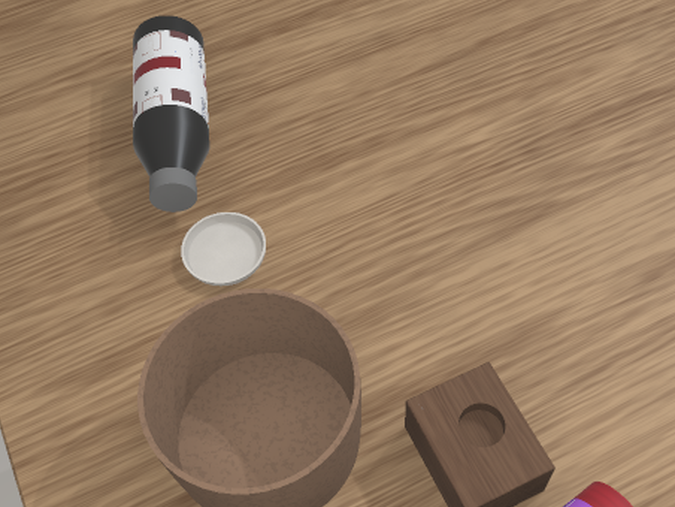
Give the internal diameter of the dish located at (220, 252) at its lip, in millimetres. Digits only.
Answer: 51
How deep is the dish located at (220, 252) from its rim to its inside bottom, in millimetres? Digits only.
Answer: 6
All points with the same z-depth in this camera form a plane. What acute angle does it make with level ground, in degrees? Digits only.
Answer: 33
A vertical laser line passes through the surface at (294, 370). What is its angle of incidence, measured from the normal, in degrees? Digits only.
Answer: 0
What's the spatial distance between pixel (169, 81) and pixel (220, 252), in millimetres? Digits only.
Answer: 120
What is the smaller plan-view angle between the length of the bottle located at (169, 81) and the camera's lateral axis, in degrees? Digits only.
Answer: 83
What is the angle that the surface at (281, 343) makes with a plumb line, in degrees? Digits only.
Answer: 3
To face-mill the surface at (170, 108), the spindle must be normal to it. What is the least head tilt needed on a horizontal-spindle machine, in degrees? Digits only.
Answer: 78
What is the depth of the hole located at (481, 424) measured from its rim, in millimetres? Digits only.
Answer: 10
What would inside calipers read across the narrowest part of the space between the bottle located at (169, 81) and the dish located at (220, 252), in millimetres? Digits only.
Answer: 10
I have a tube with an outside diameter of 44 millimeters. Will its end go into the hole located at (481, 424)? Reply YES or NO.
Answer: NO.
